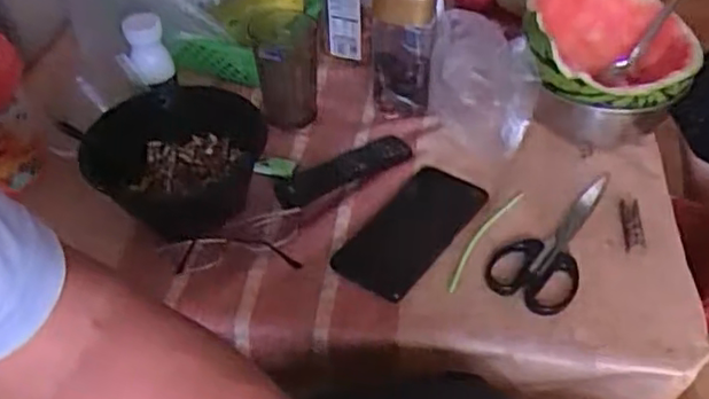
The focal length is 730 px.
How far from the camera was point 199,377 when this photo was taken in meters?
0.320

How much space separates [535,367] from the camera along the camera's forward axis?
584mm

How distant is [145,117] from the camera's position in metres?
0.720

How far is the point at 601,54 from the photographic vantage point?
2.648 feet

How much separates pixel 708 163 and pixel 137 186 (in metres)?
0.722

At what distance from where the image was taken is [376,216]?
688mm

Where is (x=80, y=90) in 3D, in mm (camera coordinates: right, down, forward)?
(-270, -108, 718)

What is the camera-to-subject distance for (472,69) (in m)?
0.727

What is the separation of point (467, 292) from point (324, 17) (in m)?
0.409

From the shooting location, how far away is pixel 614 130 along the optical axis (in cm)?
72.5

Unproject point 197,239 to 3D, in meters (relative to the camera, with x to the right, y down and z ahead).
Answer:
(-0.141, 0.036, 0.653)

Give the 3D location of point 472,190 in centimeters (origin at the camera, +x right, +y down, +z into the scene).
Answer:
(11.4, -0.8, 70.5)

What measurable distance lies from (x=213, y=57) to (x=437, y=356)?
43.8cm

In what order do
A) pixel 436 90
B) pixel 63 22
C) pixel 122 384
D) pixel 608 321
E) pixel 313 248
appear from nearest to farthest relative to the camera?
pixel 122 384
pixel 608 321
pixel 313 248
pixel 436 90
pixel 63 22

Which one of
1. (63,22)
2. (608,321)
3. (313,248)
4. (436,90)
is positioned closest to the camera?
(608,321)

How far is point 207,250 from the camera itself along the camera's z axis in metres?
0.655

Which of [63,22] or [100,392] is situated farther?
[63,22]

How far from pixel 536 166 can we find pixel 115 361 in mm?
510

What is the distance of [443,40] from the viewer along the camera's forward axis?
79.4 centimetres

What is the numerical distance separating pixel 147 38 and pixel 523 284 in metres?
0.448

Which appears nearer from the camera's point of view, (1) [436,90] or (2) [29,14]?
(1) [436,90]

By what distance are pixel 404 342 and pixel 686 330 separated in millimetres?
226
